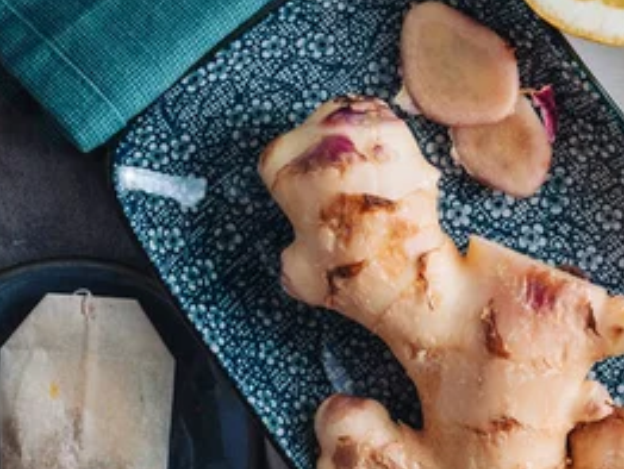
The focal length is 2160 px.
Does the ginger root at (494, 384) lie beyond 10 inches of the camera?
yes
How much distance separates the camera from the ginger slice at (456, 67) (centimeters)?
57.0 centimeters
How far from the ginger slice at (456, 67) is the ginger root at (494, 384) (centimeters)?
8.4 centimeters
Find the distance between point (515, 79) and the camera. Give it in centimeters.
56.9 centimeters
